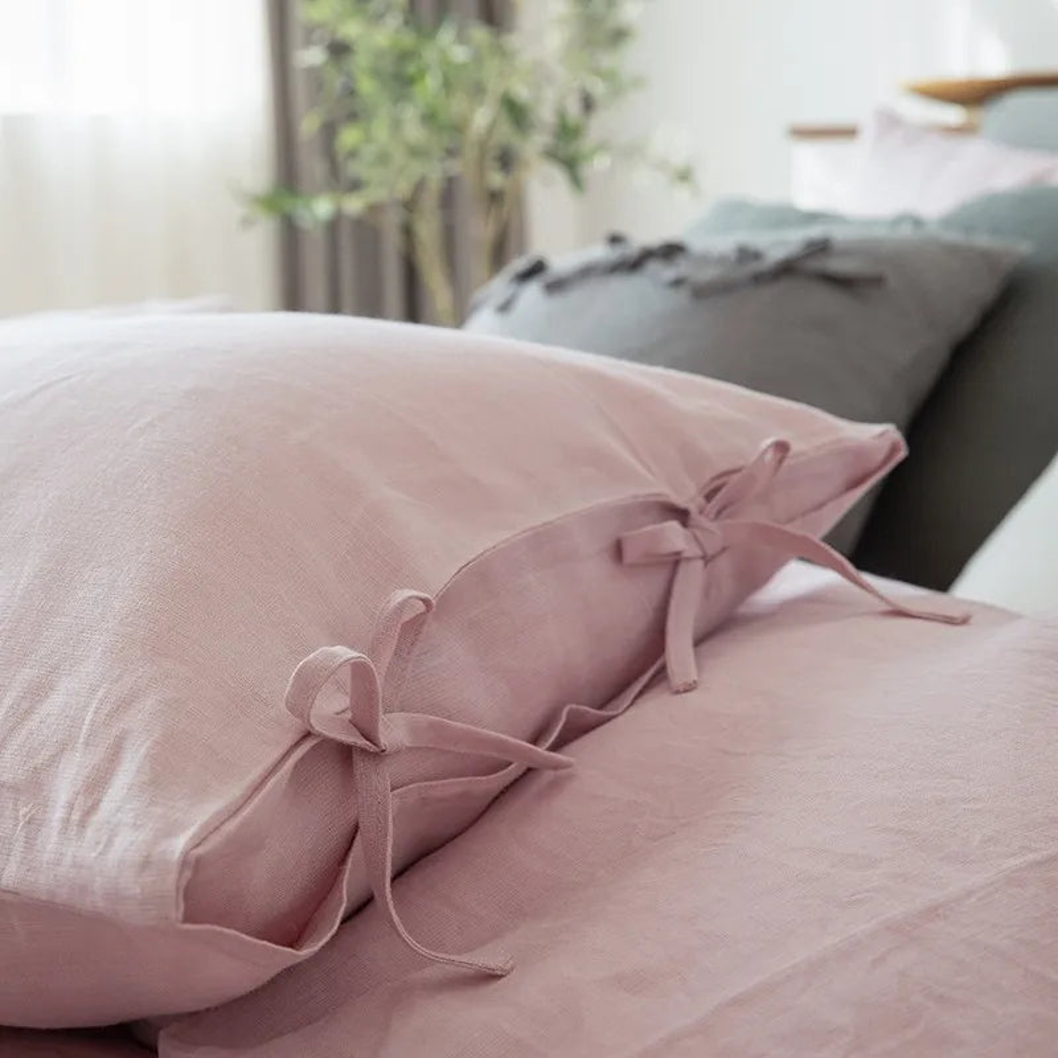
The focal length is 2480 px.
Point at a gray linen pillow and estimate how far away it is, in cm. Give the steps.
Position in the image: (766, 311)
Opposite edges: (476, 299), (976, 319)
Span in pixels = √((976 − 476)² + (319 − 299)²) = 500 px
True span ≈ 48.4 cm
Distance = focal length × true span ÷ span in pixels = 2480 × 48.4 ÷ 500 = 240.1 cm
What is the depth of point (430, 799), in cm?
159.1
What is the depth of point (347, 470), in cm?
161.1
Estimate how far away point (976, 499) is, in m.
2.308
